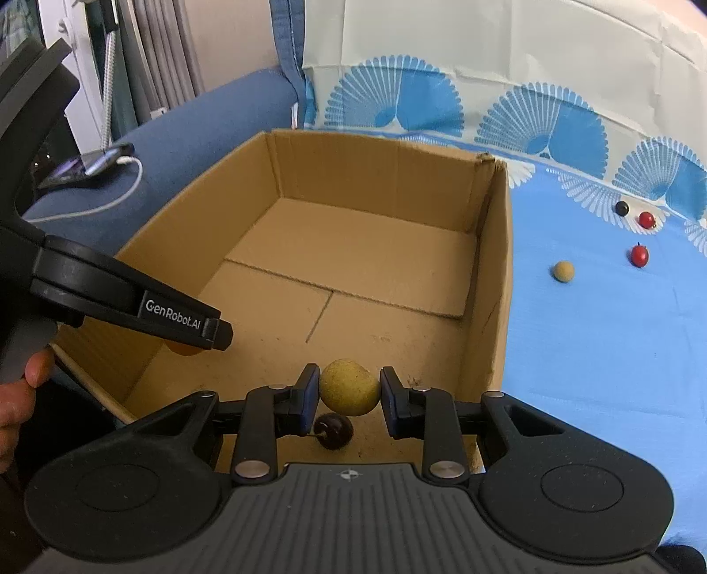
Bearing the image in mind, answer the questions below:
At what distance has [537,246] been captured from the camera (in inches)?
15.18

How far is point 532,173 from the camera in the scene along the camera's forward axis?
49.5cm

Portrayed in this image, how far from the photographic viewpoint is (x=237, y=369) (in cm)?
27.1

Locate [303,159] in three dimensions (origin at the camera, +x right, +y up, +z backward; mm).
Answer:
(-58, 167, -378)

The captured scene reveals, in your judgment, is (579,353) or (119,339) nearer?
(119,339)

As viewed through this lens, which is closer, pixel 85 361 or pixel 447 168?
pixel 85 361

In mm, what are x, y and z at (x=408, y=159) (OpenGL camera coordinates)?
(61, 146, -329)

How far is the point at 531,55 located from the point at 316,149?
443 millimetres

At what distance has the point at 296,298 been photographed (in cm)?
32.1

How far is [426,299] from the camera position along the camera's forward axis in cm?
30.8

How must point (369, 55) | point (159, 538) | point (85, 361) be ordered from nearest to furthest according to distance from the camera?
point (159, 538), point (85, 361), point (369, 55)

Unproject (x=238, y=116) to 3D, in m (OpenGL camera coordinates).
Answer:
(-0.179, 0.287, -0.449)

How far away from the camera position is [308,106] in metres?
0.591

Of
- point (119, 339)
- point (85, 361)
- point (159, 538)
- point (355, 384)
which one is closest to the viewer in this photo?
point (159, 538)

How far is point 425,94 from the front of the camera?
519mm

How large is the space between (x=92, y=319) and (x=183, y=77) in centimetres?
93.4

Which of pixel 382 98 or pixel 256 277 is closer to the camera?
pixel 256 277

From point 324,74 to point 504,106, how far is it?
0.349 metres

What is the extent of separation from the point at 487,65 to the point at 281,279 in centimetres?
51.6

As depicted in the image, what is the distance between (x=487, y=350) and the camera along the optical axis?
0.169m

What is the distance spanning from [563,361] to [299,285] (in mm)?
279

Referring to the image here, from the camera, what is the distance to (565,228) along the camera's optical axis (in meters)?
0.406

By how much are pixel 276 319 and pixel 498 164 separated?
0.868 feet
